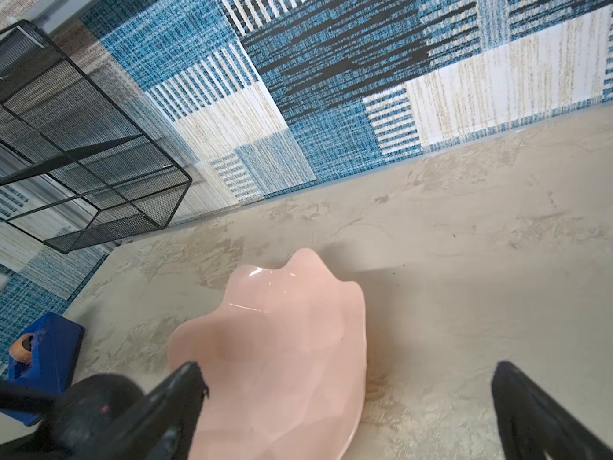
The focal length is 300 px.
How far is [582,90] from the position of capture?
1.185 feet

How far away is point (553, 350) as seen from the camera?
22.7cm

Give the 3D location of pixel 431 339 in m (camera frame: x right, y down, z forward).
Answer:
(0.125, 0.100, 0.284)

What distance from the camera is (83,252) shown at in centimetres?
88.9

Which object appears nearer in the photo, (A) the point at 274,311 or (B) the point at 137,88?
(A) the point at 274,311

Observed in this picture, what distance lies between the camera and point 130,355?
1.731ft

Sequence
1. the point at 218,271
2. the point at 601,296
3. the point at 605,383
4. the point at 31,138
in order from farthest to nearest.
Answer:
1. the point at 31,138
2. the point at 218,271
3. the point at 601,296
4. the point at 605,383

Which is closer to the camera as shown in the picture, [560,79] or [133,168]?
[560,79]

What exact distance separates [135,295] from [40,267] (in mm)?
334

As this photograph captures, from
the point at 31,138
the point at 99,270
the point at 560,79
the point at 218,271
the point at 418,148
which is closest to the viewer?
the point at 560,79

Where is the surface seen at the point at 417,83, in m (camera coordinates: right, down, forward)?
(0.171, -0.208, 0.423)

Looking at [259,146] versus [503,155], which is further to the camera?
[259,146]

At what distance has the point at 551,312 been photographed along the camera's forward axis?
24.3 centimetres

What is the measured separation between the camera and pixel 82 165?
0.710 m

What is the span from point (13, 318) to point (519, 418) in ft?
3.198

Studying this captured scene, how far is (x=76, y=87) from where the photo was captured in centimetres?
58.4

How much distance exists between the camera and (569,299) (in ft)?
0.790

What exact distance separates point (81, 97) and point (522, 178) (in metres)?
0.747

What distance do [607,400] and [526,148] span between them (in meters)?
0.291

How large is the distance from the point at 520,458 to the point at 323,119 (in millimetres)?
494

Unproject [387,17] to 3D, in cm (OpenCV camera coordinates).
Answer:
(11.1, -27.0, 37.8)

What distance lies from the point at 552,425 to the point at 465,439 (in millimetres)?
208

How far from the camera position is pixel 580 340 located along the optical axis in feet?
0.723
